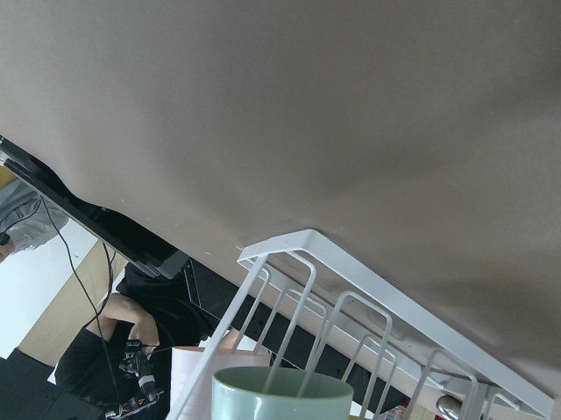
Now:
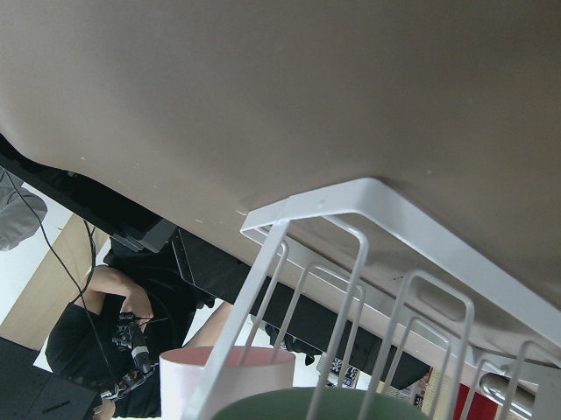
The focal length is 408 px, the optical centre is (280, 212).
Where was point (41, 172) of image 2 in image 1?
[82, 206]
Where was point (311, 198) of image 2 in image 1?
[281, 239]
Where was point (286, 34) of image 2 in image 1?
[257, 155]
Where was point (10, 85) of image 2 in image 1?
[81, 150]
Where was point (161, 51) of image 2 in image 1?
[192, 151]
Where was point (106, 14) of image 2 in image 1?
[162, 130]
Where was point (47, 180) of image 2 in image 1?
[87, 213]
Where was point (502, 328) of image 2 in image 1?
[428, 344]
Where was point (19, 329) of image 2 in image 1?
[38, 345]
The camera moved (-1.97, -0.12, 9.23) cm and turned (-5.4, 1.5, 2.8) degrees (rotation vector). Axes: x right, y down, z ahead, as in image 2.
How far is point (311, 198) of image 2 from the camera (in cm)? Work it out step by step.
Same point in image 1: (281, 239)
Lens distortion: small
With the camera's turn undone = (281, 239) rotated by (5.4, -1.5, -2.8) degrees = (271, 201)
Shift in x = 271 - 311 = -40 px
Pixels from centre = 271 - 280 = -9 px
Depth = (focal length × move right - pixels from centre × move ahead) / shift = (408 × (-1.97) - (-9) × 9.23) / (-40) = (-803.76 - (-83.07)) / (-40) = -720.69 / (-40) = 18.0 cm
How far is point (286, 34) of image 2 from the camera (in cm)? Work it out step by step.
Same point in image 1: (257, 155)
Lens distortion: small
With the camera's turn undone = (257, 155) rotated by (5.4, -1.5, -2.8) degrees = (242, 117)
Shift in y = 117 - 34 = 83 px
Pixels from centre = 117 - 212 = -95 px
Depth = (focal length × move down - pixels from centre × move ahead) / shift = (408 × (-0.12) - (-95) × 9.23) / 83 = (-48.96 - (-876.85)) / 83 = 827.89 / 83 = 10.0 cm
